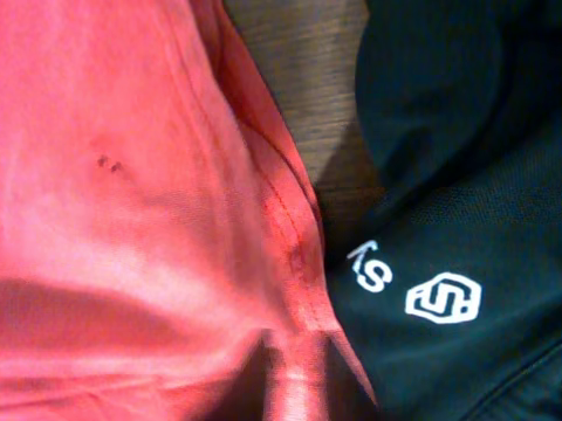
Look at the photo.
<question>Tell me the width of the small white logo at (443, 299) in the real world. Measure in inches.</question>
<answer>0.9 inches.</answer>
